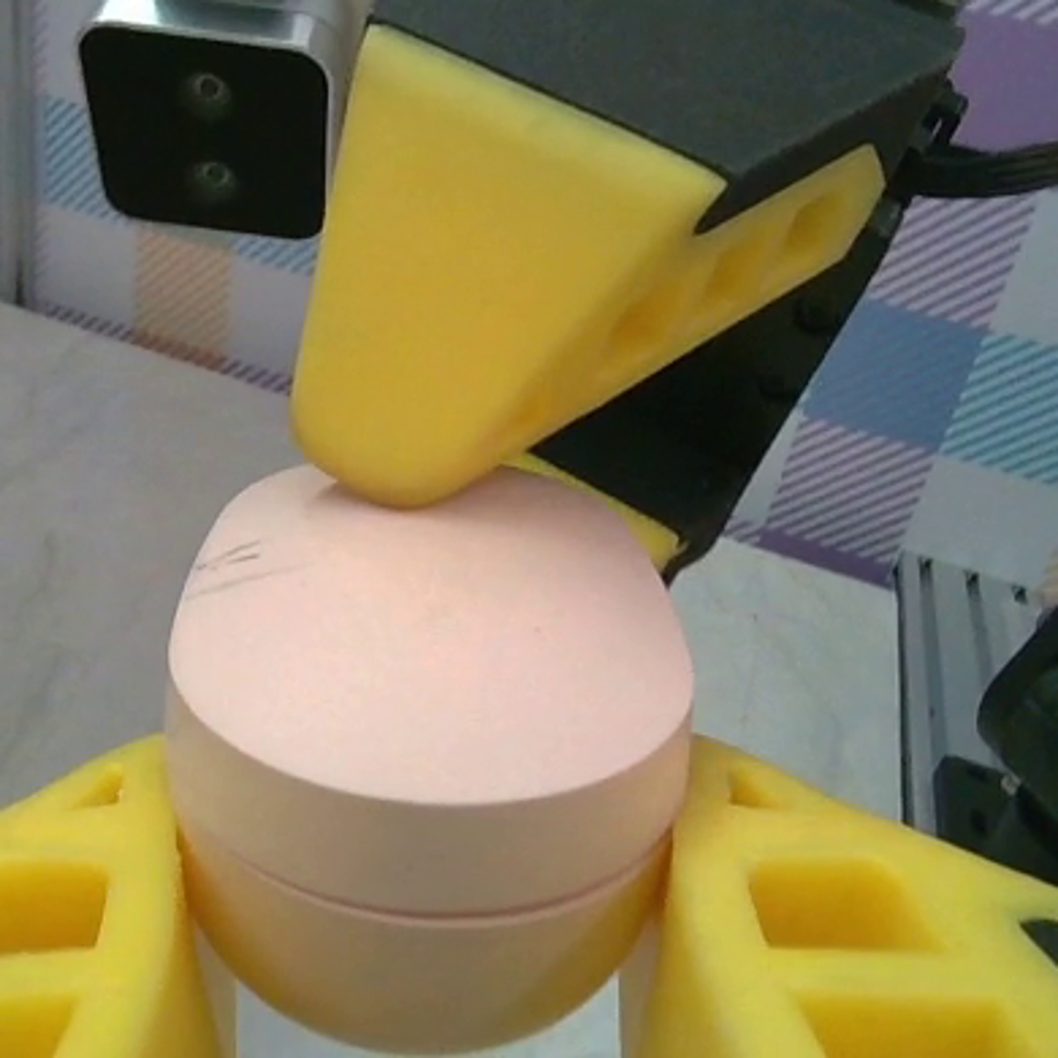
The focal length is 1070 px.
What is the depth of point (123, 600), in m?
0.553
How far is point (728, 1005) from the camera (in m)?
0.054
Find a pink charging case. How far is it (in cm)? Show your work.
Pixel: (429, 706)
Opposite edges: (166, 757), (687, 764)
Span in pixels = √((687 - 166)² + (764 - 757)²) = 521 px
Physical span ≈ 3.6 cm
Depth = focal length × physical span / span in pixels = 1070 × 3.6 / 521 = 7.4 cm
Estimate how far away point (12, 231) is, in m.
0.877
